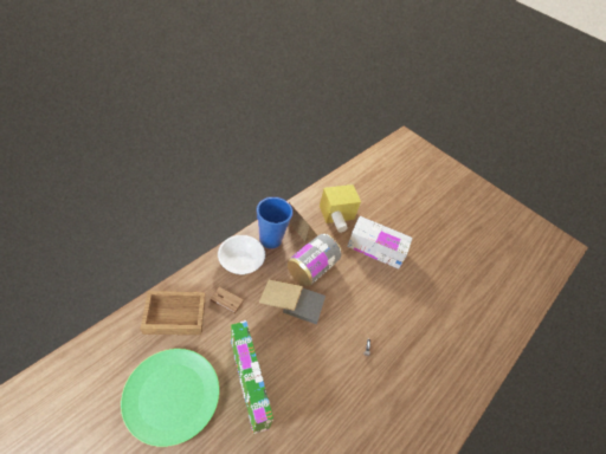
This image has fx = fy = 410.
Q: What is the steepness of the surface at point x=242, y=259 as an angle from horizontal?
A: ~0°
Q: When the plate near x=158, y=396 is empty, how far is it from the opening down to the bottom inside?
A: ~0.5 inches
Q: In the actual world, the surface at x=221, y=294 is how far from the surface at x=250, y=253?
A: ~5.0 inches
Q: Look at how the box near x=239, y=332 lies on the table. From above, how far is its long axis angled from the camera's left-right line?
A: ~71°
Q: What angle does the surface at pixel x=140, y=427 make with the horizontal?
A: ~22°
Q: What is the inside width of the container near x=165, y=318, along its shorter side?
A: ~2.5 inches
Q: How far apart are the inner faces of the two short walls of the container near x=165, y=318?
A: ~3.8 inches
